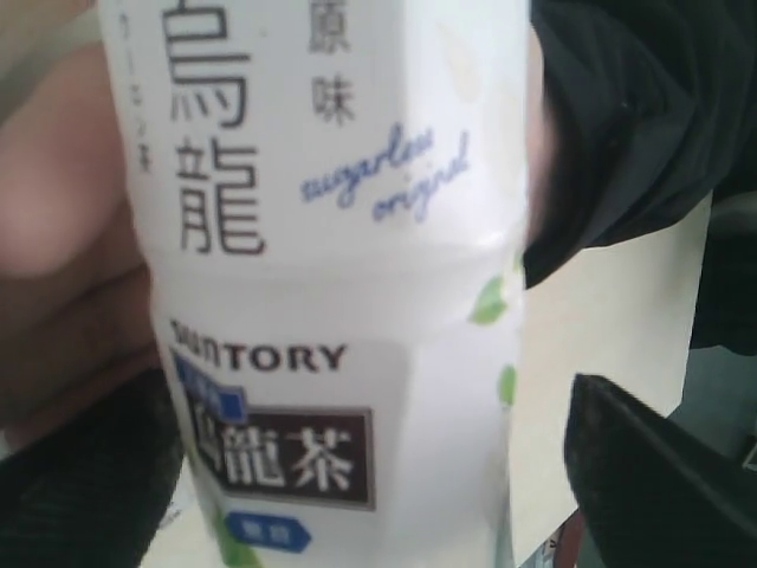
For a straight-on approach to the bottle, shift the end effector 1cm left and 4cm up.
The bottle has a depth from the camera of 7cm.
